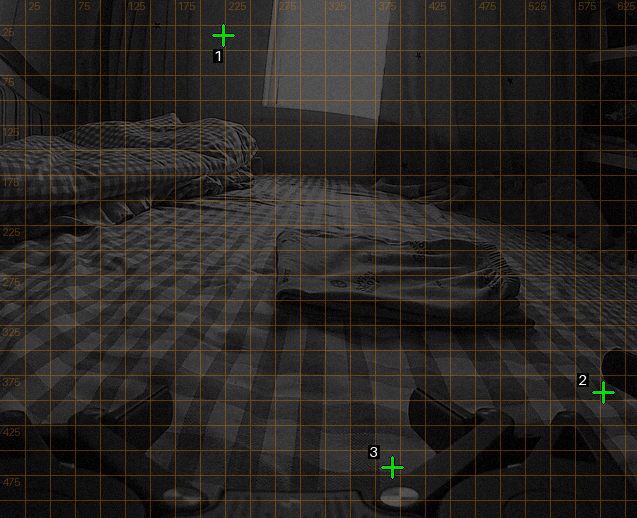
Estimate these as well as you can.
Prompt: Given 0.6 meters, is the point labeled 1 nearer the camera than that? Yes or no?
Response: no

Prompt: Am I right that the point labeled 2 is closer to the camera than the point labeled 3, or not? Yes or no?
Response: no

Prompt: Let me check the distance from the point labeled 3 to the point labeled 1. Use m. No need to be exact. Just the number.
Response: 1.67

